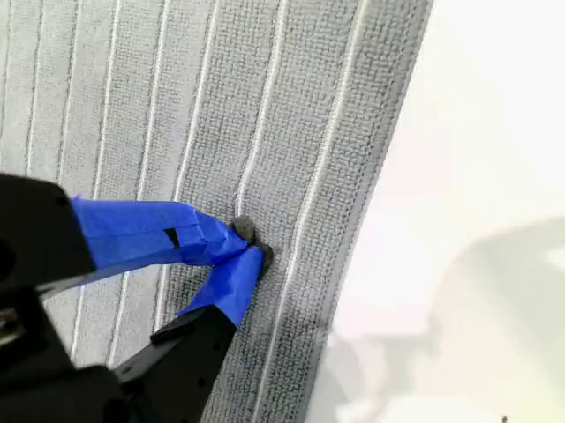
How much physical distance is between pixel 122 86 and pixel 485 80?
0.435 feet

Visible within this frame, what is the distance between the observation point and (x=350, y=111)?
11.8cm

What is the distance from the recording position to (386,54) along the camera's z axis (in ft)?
0.365

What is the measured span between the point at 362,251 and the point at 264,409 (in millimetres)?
69

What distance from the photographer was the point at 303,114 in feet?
0.411

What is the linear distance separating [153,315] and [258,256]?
0.061m

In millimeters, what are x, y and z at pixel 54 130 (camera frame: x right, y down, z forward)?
(-107, -37, 185)

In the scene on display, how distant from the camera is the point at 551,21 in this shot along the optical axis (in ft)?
0.293

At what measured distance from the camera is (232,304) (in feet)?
0.359

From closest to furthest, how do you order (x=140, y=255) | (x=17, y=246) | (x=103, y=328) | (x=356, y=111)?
(x=17, y=246), (x=140, y=255), (x=356, y=111), (x=103, y=328)

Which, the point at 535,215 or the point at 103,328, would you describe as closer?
the point at 535,215

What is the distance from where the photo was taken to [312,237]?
125 mm

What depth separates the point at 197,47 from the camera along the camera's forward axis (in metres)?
0.143

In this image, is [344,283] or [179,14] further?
[179,14]

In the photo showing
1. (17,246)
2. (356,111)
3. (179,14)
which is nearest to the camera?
(17,246)

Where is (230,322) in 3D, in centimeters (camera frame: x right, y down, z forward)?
(-1.5, 3.0, 10.7)

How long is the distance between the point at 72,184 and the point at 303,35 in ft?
0.406

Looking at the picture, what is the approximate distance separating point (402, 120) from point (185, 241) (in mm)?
66

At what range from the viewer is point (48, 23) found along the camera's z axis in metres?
0.181

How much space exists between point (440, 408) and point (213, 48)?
0.133m

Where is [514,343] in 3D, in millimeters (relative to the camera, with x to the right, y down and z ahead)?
(56, 33, 98)

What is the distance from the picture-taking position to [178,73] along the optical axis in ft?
0.485
